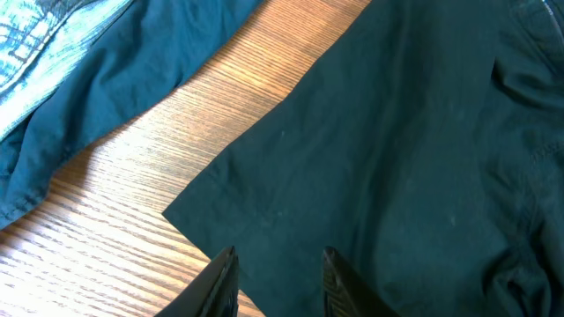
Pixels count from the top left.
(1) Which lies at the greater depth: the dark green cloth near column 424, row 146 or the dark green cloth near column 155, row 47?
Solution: The dark green cloth near column 424, row 146 is the farther one.
